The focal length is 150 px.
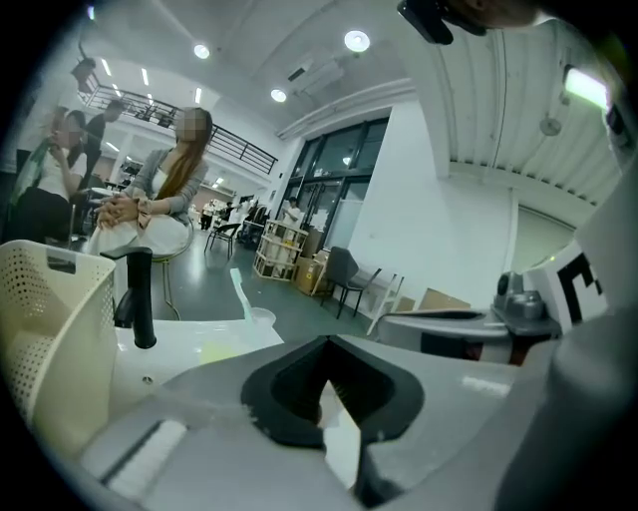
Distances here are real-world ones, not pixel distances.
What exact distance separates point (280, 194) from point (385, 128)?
3.641 meters

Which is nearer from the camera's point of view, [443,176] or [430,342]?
[430,342]

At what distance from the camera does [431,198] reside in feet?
5.972

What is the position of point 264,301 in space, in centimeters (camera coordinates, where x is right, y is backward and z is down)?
(-64.0, -153.0, 45.0)

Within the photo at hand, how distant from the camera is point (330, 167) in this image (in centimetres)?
372.4

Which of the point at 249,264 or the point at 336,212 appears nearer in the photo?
the point at 249,264

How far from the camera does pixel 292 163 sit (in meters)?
4.569

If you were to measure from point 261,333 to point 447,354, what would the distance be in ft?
1.108

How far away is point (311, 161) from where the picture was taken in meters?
4.131

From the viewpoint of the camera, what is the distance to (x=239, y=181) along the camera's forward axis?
496.2cm

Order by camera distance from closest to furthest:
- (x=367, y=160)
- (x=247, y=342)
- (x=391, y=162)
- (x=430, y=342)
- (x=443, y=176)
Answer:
(x=430, y=342) → (x=247, y=342) → (x=443, y=176) → (x=391, y=162) → (x=367, y=160)

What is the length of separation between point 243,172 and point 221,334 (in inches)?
238.06

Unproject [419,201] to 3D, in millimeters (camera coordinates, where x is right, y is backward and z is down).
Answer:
(1414, -1938, -882)

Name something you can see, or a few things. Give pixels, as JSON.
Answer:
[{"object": "basket", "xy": [49, 310]}]

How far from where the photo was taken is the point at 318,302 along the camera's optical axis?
2011 millimetres

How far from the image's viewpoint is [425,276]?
1787 mm

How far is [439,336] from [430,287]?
6.984 ft

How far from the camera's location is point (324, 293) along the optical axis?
7.618ft
